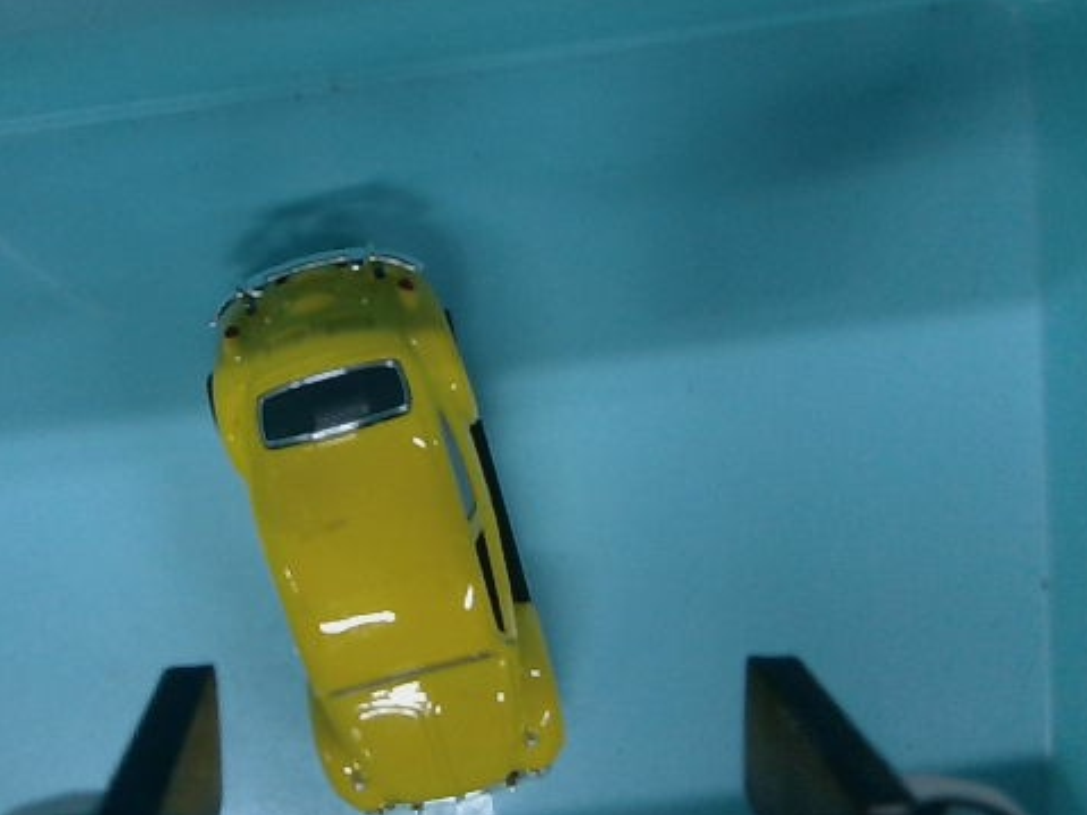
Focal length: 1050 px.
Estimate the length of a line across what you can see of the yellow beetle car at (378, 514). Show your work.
Real size: about 10.5 cm
Endpoints: (299, 261), (466, 796)
Apparent size = sqrt((466 - 299)^2 + (796 - 261)^2) = 560 px
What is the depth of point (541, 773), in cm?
20.0
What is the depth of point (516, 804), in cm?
22.2
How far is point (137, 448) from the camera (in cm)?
21.0
